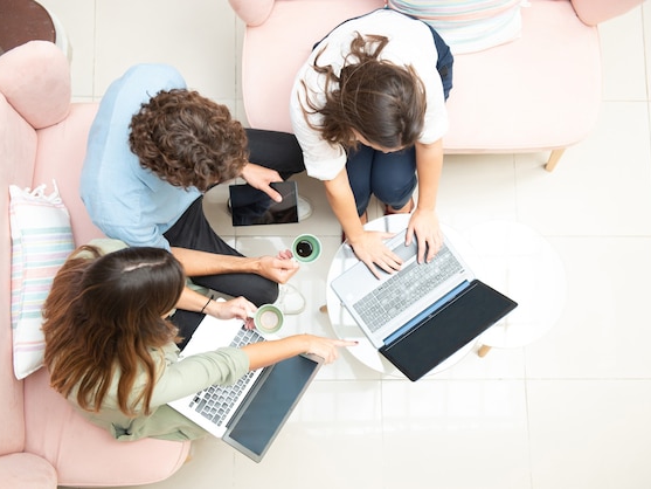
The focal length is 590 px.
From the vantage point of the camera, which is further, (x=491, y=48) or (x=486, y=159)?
(x=486, y=159)

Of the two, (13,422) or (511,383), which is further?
(511,383)

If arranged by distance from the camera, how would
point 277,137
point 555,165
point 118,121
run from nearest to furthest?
point 118,121
point 277,137
point 555,165

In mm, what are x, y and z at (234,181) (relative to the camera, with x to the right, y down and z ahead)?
(-349, -239, 2240)

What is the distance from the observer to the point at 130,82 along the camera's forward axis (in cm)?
151

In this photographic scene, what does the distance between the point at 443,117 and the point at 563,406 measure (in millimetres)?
1216

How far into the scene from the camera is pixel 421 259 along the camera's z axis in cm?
174

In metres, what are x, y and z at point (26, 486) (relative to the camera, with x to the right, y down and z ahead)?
(-0.74, 0.59, 1.43)

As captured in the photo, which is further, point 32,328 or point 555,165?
point 555,165

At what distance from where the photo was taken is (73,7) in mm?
2379

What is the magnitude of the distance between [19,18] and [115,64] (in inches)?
14.4

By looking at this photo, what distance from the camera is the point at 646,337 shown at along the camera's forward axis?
2.21 metres

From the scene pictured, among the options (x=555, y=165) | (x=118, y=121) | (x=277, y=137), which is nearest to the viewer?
(x=118, y=121)

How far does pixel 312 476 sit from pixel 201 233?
95cm

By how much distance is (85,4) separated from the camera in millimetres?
2380

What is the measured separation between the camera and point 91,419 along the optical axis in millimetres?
1569

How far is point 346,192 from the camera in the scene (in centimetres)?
176

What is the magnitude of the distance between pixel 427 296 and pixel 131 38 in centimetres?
160

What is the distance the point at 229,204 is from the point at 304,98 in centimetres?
75

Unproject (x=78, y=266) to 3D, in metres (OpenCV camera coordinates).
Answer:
(-0.53, 0.05, 1.26)

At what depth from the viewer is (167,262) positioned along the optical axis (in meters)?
1.22

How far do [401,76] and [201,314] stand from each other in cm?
91

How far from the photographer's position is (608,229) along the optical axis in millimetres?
2276
